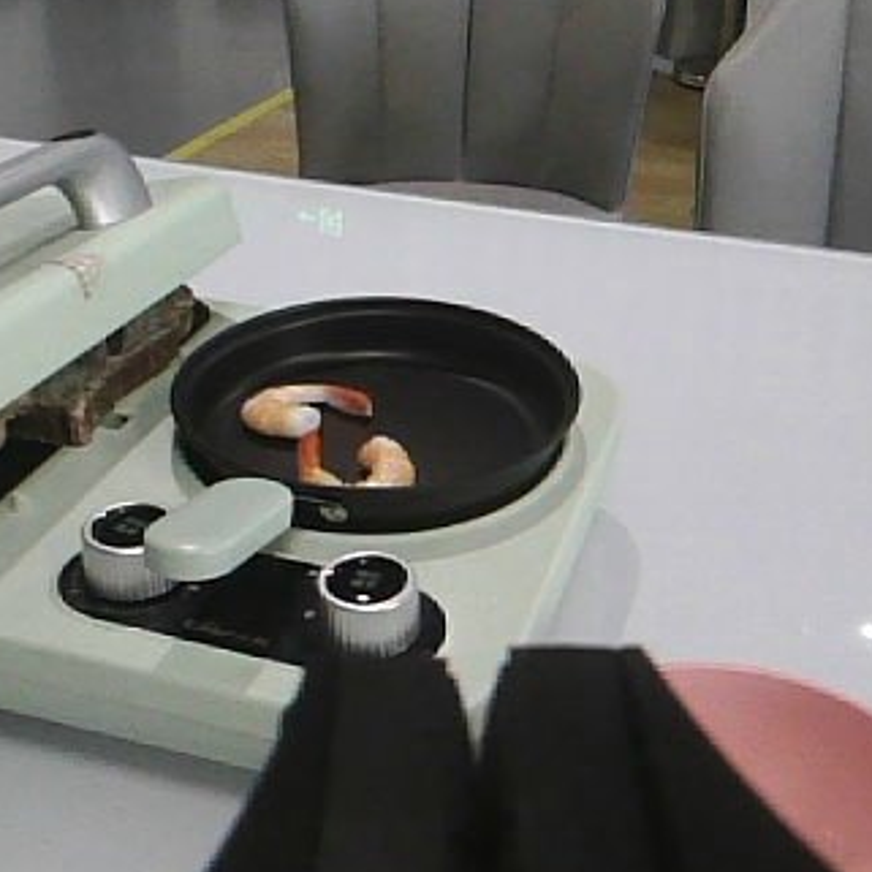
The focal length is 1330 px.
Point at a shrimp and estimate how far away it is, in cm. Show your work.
Position in the image: (281, 411)
Endpoints: (240, 411), (370, 411)
Apparent size = 370 - 240 = 130 px
True size ≈ 5.4 cm
Distance from the camera = focal length × true size / apparent size = 1330 × 5.4 / 130 = 55.2 cm
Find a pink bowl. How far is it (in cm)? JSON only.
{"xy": [843, 772], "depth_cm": 39.1}
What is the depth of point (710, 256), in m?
0.85
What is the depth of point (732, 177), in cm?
123.6
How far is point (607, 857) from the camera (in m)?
0.09
